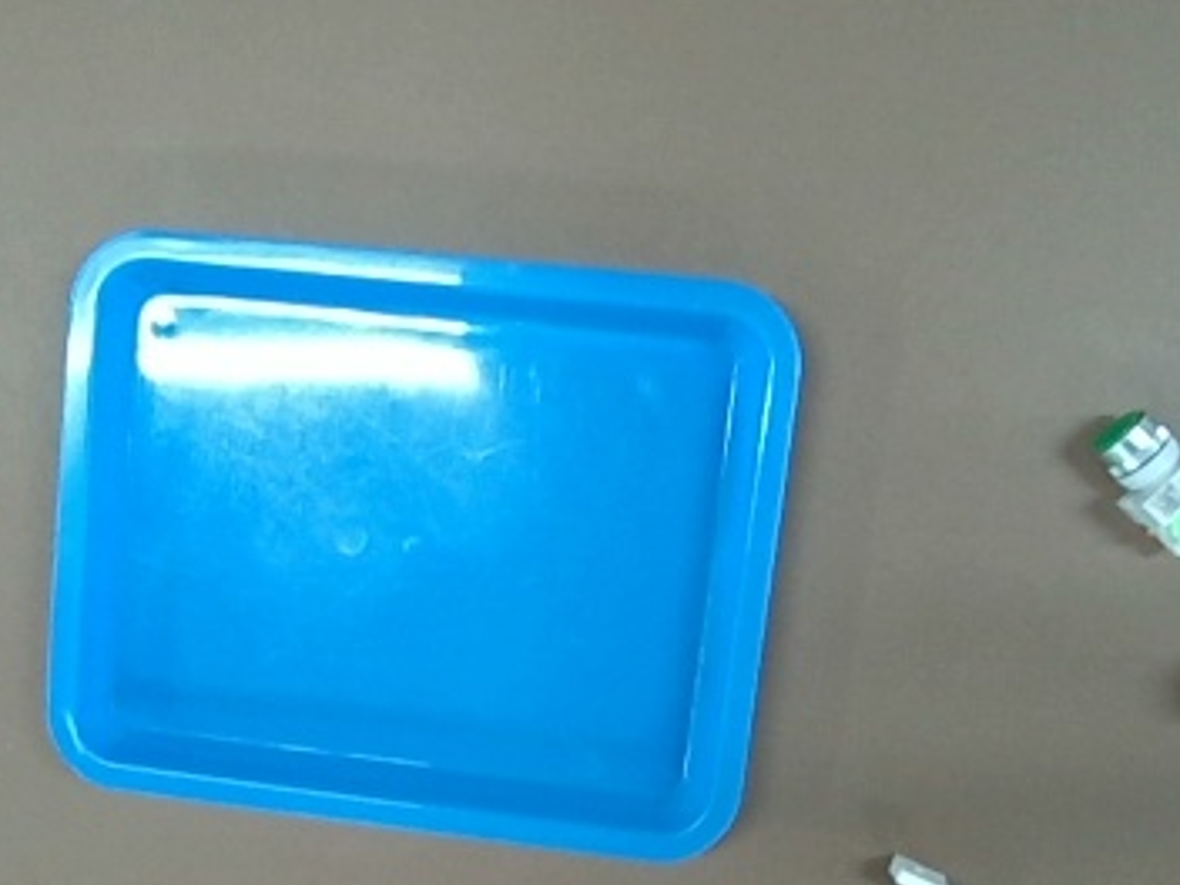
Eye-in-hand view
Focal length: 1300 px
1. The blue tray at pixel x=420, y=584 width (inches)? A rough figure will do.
13 in
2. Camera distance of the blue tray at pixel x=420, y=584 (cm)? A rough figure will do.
63 cm
